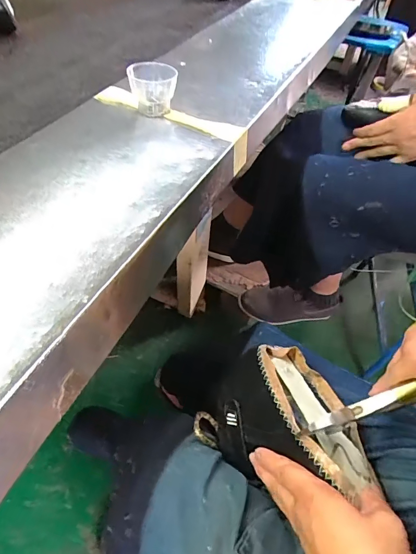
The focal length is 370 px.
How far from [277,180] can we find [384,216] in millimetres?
206

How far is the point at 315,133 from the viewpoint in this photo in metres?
0.706

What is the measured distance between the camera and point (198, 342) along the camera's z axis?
1.074 m

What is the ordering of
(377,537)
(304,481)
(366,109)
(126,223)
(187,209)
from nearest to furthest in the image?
(377,537), (304,481), (126,223), (187,209), (366,109)

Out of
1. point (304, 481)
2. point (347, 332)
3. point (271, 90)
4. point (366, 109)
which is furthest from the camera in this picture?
point (347, 332)

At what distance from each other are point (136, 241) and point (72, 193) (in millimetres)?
98

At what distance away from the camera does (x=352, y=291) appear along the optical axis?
3.895 feet

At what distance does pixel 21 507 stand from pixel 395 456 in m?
0.763

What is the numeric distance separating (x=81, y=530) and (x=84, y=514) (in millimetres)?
29

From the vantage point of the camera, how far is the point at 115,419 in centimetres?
64.5

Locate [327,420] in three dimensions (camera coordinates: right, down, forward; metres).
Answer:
(0.105, 0.126, 0.325)

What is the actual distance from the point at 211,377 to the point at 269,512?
2.140 feet

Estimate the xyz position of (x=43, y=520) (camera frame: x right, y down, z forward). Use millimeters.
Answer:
(-340, 503, 765)

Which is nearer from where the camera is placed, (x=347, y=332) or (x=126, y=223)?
(x=126, y=223)

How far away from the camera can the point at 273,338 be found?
0.505 m

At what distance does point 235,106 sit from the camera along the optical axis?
54.8cm

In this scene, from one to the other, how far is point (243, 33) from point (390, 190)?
1.404 ft

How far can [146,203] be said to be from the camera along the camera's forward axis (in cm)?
39.4

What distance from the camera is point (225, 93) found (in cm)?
57.3

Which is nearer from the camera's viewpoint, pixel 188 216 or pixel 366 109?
pixel 188 216

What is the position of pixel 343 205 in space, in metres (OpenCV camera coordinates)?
(0.232, -0.122, 0.633)

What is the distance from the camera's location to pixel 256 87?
1.902 ft

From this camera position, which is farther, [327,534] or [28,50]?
[28,50]
